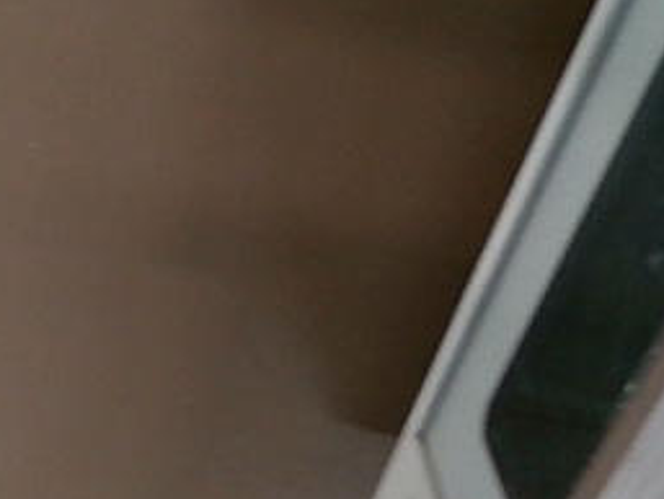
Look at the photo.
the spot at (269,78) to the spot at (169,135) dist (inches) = 1.5
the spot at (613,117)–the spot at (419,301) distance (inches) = 4.7
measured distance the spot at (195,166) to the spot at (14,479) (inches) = 6.2
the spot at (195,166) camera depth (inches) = 13.8
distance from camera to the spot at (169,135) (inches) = 13.5
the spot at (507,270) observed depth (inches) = 13.3
